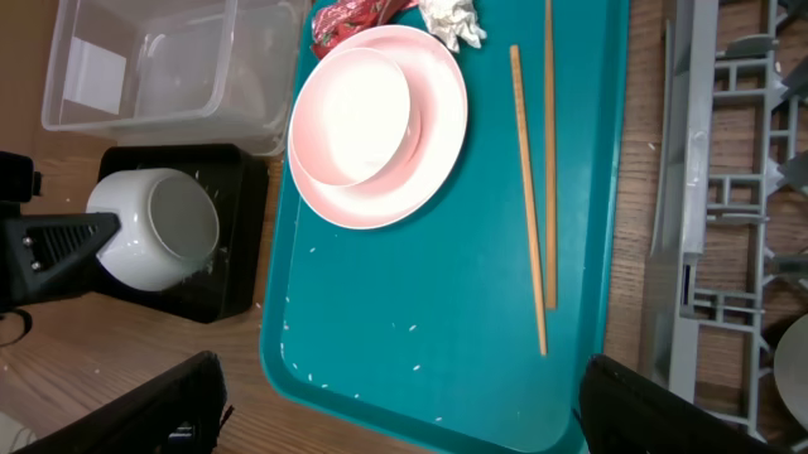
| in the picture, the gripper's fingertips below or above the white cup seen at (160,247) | below |
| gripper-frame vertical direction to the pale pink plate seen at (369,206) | down |
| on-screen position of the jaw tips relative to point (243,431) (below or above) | above |
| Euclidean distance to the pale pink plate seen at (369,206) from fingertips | 11 in |
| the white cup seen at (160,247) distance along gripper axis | 9 in |
